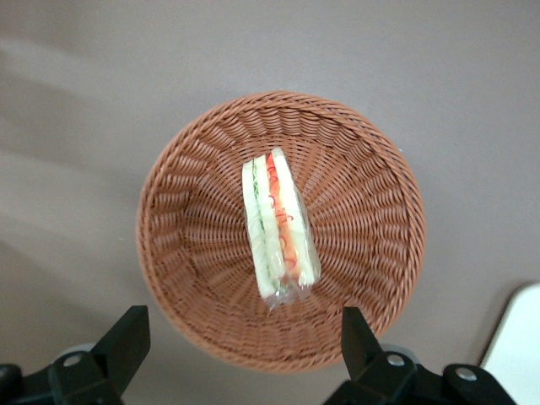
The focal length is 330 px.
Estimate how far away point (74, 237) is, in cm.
39.7
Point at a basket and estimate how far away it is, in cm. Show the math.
Pixel: (357, 186)
Edges: (162, 307), (400, 154)
Apparent size = √((400 − 162)² + (307 − 154)²) = 283 px
Real size ≈ 29.1 cm
Depth = focal length × real size / apparent size = 330 × 29.1 / 283 = 33.9 cm
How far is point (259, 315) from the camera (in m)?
0.39
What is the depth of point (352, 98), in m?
0.36
